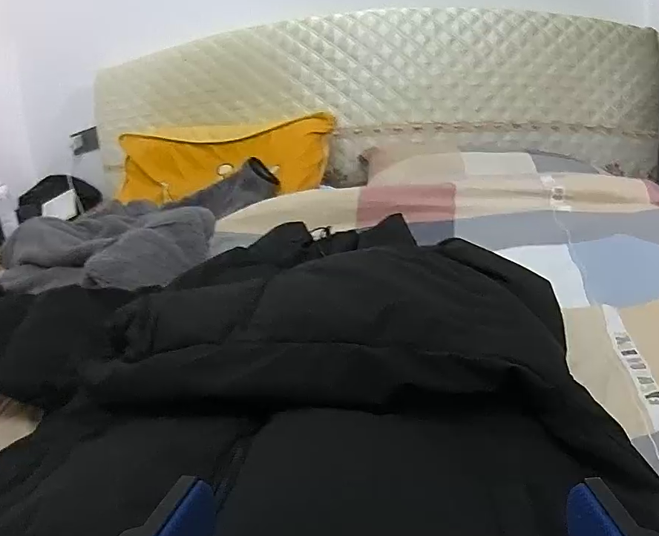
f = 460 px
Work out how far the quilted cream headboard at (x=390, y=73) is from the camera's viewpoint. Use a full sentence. Measured from the camera, the quilted cream headboard at (x=390, y=73) is 45.9 inches away.
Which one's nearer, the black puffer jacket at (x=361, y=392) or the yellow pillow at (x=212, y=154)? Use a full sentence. Between the black puffer jacket at (x=361, y=392) and the yellow pillow at (x=212, y=154), the lens is nearest to the black puffer jacket.
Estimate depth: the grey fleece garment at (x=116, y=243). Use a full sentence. Seen from the camera, the grey fleece garment at (x=116, y=243) lies at a depth of 26.8 inches.
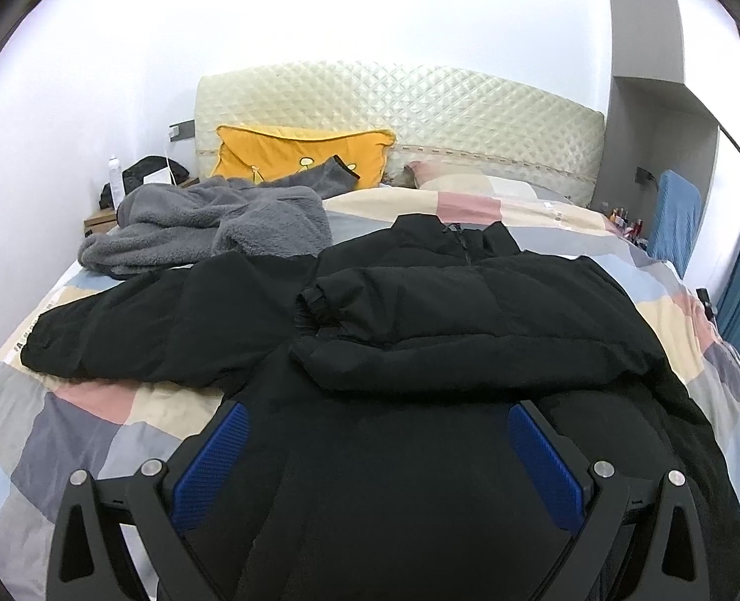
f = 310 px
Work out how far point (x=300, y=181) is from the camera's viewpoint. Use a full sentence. Measured from the camera, point (x=300, y=181) is 32.5 inches away.
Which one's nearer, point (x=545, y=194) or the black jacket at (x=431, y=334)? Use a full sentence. Between point (x=545, y=194) and the black jacket at (x=431, y=334), the lens is nearest to the black jacket at (x=431, y=334).
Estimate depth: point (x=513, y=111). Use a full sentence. Seen from the camera, point (x=513, y=111) lies at a depth of 36.6 inches.
